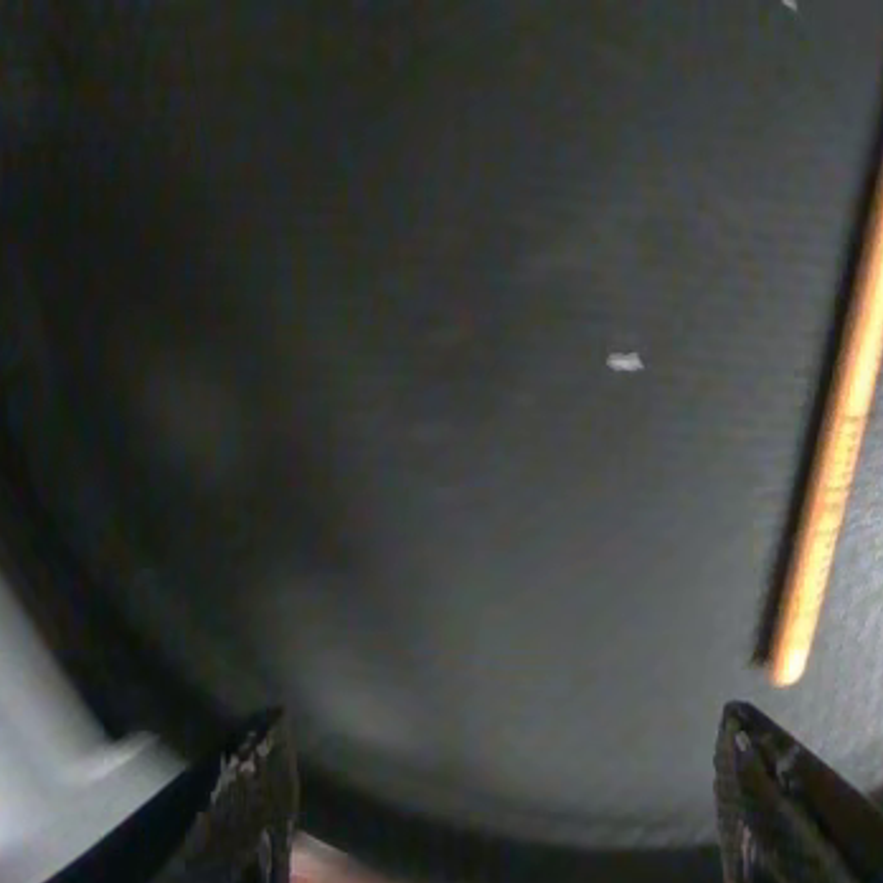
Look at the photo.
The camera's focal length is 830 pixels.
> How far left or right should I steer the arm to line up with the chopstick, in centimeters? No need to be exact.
right by 8
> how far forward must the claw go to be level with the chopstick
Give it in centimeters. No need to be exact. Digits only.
11
